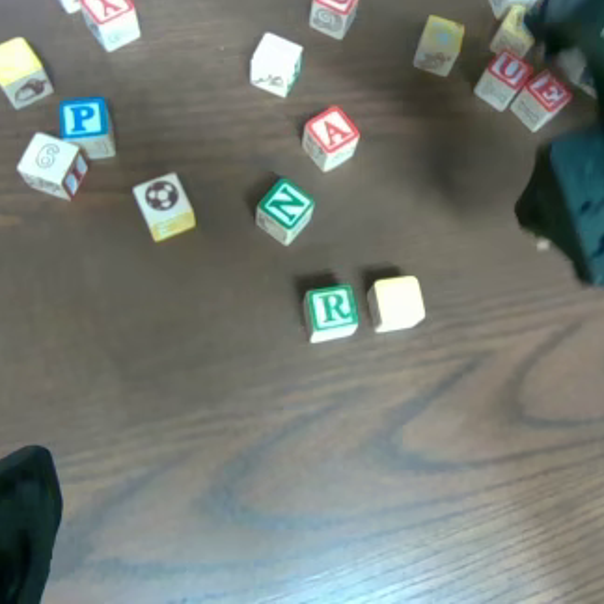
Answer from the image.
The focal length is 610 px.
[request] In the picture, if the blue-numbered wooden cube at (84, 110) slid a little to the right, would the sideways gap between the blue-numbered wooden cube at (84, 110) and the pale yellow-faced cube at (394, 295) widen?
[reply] No
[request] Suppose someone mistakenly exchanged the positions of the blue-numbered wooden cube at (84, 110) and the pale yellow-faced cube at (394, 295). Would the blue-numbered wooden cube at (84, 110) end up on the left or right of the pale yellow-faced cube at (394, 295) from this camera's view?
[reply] Right
